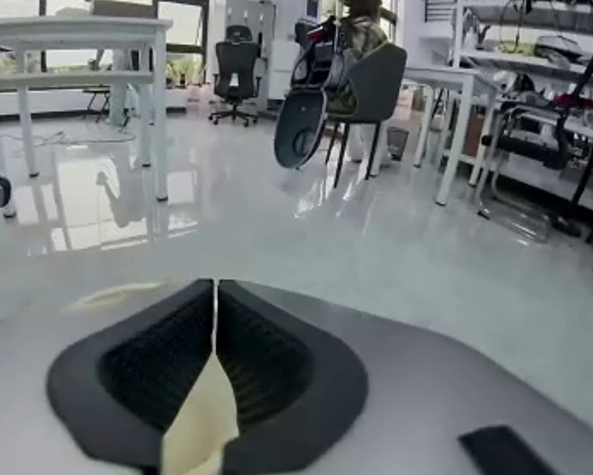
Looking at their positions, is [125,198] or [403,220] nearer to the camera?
[125,198]

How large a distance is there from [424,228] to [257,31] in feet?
12.325

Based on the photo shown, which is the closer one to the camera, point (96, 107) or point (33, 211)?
point (33, 211)

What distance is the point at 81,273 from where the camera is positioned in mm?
617

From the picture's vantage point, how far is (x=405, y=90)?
21.665 ft

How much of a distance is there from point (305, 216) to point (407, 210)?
0.605m

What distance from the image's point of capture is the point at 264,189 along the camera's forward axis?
1384 millimetres

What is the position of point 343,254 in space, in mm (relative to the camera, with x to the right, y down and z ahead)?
(171, 64, 999)

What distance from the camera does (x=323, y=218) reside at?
3.982 feet

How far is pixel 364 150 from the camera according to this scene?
2.080m

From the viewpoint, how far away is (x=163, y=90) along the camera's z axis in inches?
32.33

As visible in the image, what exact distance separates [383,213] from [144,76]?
4.250 feet

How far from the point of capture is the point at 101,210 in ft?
2.953

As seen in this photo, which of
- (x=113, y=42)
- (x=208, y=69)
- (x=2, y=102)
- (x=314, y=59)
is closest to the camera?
(x=113, y=42)

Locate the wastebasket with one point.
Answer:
(191, 434)

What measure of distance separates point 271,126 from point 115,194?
2.608 metres

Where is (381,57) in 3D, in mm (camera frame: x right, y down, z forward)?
(480, -849, 1113)

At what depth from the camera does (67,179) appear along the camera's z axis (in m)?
1.030
